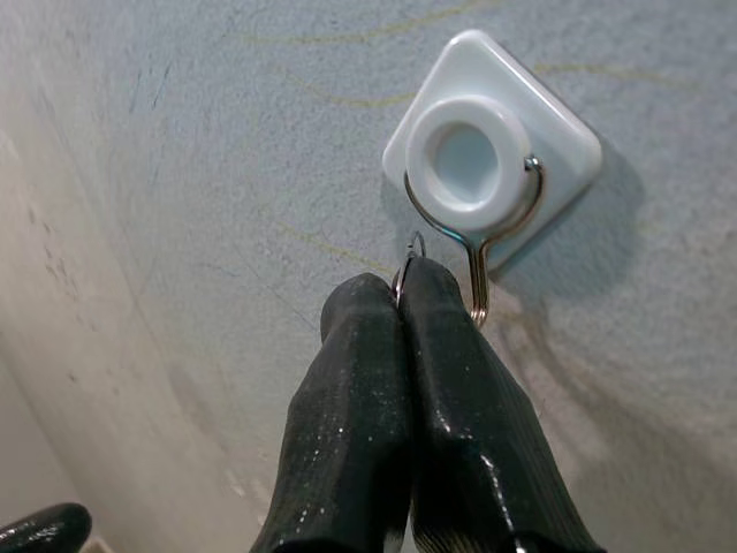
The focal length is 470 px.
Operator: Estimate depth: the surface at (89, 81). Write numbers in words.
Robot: Two hundred forty-six millimetres.
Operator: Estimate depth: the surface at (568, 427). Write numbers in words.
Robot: One hundred twenty-four millimetres.
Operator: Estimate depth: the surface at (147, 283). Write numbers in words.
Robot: Two hundred ninety-nine millimetres.
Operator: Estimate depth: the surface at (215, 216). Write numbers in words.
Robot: Two hundred five millimetres.
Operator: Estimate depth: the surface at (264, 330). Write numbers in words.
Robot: Two hundred twelve millimetres.
